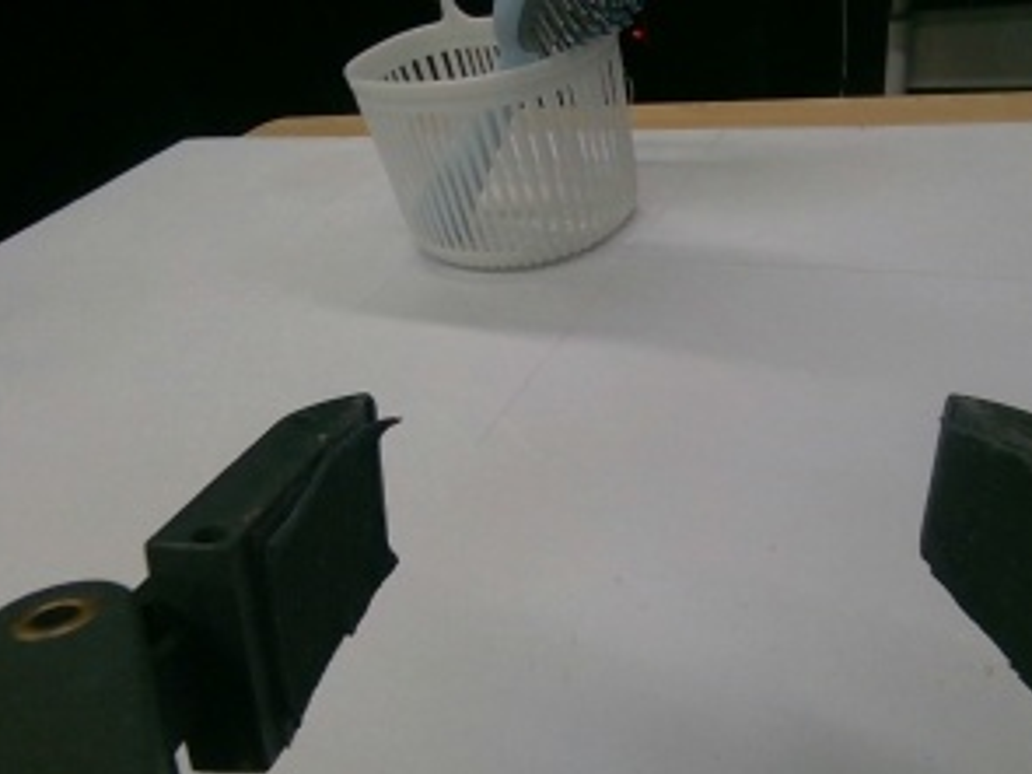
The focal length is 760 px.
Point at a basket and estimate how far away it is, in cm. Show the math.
Position in the image: (505, 141)
Opposite edges: (391, 176), (623, 79)
Size in the image = √((623 − 391)² + (176 − 79)²) = 251 px
Real size ≈ 11.8 cm
Distance from the camera = focal length × real size ÷ size in the image = 760 × 11.8 ÷ 251 = 35.7 cm
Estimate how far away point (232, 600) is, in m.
0.066
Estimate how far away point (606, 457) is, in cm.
26.0
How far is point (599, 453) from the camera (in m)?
0.263
